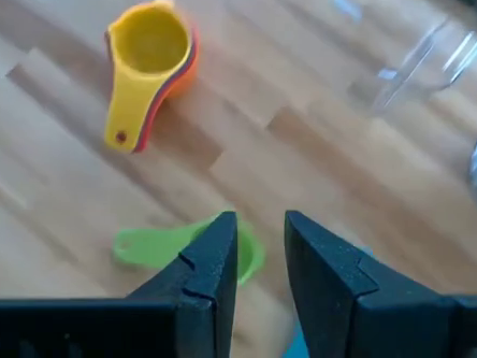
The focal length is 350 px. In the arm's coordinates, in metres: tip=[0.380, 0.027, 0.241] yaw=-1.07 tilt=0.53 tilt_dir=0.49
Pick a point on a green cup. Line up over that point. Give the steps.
Green cup: pixel (144, 246)
Going straight down, the gripper lands at: (239, 226)
Offset right in the picture ≈ -0.089 m
Offset up in the picture ≈ -0.020 m
Picture right, in the arm's axes = (cos(yaw), sin(yaw)) = (cos(-1.07), sin(-1.07)) = (0.480, -0.877)
Picture up, in the arm's axes = (-sin(yaw), cos(yaw)) = (0.877, 0.480)
Move = offset right * picture right + offset up * picture up = -0.089 * (0.480, -0.877) + (-0.020) * (0.877, 0.480) = (-0.060, 0.068) m
Goal = tip + move = (0.380, 0.027) + (-0.060, 0.068) = (0.320, 0.095) m
Distance to move = sqrt((-0.060)^2 + 0.068^2) = 0.091 m
Lined up before moving (within 0.02 m)? 0.091 >= 0.02, so no
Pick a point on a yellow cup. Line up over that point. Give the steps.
Yellow cup: pixel (152, 40)
Going straight down, the gripper lands at: (239, 226)
Offset right in the picture ≈ -0.089 m
Offset up in the picture ≈ 0.180 m
Picture right, in the arm's axes = (cos(yaw), sin(yaw)) = (cos(-1.07), sin(-1.07)) = (0.480, -0.877)
Picture up, in the arm's axes = (-sin(yaw), cos(yaw)) = (0.877, 0.480)
Move = offset right * picture right + offset up * picture up = -0.089 * (0.480, -0.877) + 0.180 * (0.877, 0.480) = (0.115, 0.164) m
Goal = tip + move = (0.380, 0.027) + (0.115, 0.164) = (0.495, 0.191) m
Distance to move = sqrt(0.115^2 + 0.164^2) = 0.200 m
Lined up before moving (within 0.02 m)? 0.200 >= 0.02, so no
